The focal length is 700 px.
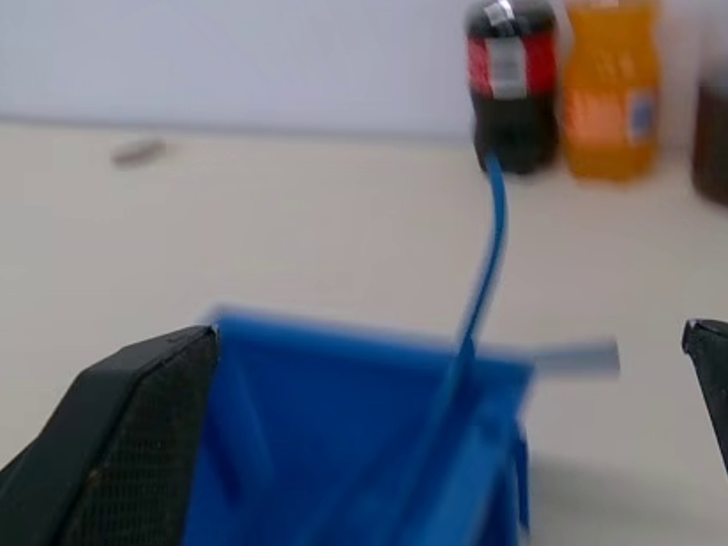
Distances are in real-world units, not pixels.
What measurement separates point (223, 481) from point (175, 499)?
180 mm

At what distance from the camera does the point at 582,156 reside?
50.5 cm

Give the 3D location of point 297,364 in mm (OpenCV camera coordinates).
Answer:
(-23, 33, 250)

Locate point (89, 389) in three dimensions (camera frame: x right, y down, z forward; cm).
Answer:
(-2.9, 1.2, 7.4)

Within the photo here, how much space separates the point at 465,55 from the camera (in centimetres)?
55.8

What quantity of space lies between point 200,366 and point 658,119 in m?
0.502

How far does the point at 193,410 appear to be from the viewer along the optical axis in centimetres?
9.0

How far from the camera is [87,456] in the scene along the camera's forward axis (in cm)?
6.4

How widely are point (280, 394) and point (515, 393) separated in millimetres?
93

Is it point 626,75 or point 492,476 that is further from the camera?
point 626,75

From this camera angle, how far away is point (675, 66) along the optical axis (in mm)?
491

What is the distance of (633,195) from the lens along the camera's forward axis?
1.608ft

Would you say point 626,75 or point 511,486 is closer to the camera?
point 511,486

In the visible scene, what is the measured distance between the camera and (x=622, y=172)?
1.642 ft

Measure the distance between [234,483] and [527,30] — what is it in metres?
0.365

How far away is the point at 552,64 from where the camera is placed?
0.496 metres

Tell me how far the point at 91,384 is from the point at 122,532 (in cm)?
1.6

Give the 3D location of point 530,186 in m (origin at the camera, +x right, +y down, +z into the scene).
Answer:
(0.126, -0.065, 0.525)

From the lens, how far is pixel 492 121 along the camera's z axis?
51.7 cm
